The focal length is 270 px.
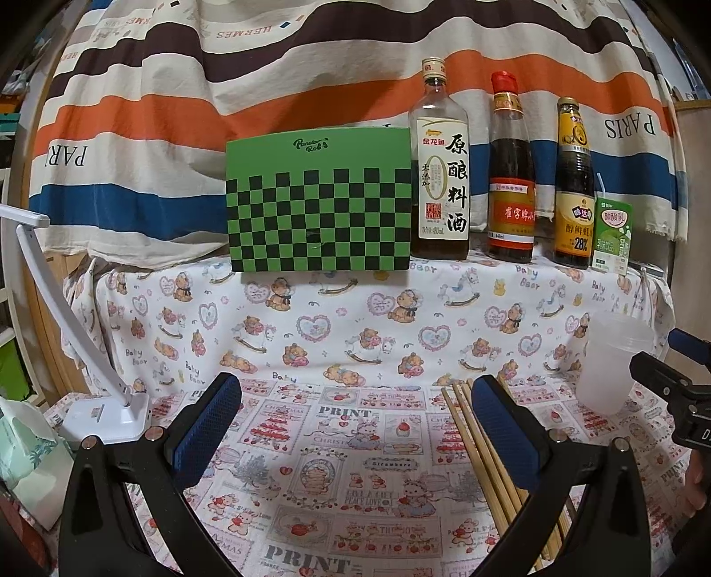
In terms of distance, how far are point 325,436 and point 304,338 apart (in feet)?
0.356

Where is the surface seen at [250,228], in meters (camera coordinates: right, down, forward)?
(-0.097, -0.064, 0.239)

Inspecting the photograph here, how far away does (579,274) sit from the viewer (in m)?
0.257

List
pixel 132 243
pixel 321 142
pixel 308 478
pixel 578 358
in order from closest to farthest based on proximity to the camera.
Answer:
pixel 308 478 < pixel 321 142 < pixel 132 243 < pixel 578 358

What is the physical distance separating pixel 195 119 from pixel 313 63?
0.526 ft

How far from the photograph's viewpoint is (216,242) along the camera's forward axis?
331mm

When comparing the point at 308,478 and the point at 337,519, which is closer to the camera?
the point at 337,519

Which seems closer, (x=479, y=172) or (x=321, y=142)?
(x=321, y=142)

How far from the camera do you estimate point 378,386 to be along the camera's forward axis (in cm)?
31.2

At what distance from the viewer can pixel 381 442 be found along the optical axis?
222mm

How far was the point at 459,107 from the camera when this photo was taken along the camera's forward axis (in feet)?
0.797

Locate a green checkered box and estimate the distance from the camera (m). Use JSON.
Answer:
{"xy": [318, 199], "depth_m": 0.228}

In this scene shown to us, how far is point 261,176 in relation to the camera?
0.728 feet

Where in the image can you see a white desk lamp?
(106,412)

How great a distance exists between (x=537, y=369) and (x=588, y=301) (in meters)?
0.118

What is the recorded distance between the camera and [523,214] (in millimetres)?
267

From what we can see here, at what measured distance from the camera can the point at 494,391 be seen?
8.7 centimetres

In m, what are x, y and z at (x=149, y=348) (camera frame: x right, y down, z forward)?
(-0.306, 0.078, 0.320)

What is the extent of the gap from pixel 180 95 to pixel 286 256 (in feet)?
0.866
